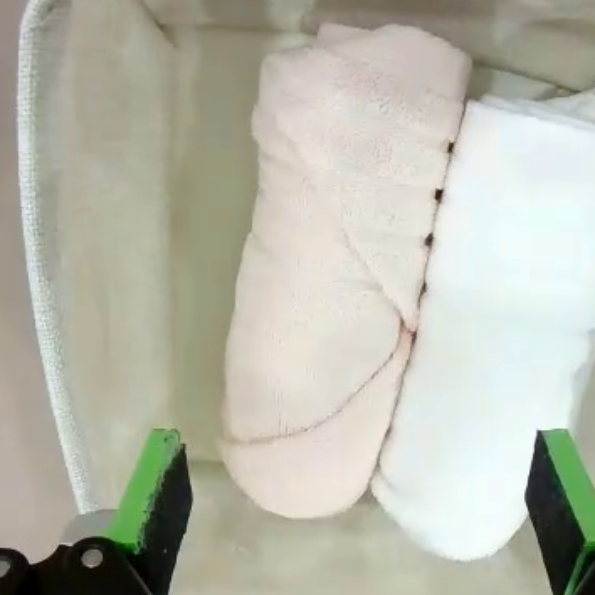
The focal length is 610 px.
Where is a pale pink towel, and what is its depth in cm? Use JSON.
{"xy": [336, 254], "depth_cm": 21.5}
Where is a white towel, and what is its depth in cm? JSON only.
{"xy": [528, 305], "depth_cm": 22.0}
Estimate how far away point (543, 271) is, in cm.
21.3
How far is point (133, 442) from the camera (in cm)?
23.6
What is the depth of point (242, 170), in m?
0.265
